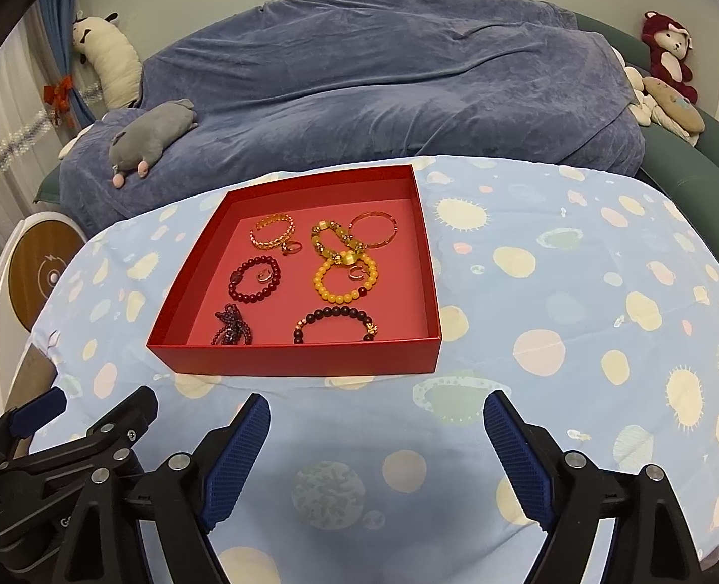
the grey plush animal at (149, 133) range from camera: 826 millimetres
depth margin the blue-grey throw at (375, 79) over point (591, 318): 746 millimetres
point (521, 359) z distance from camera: 221 millimetres
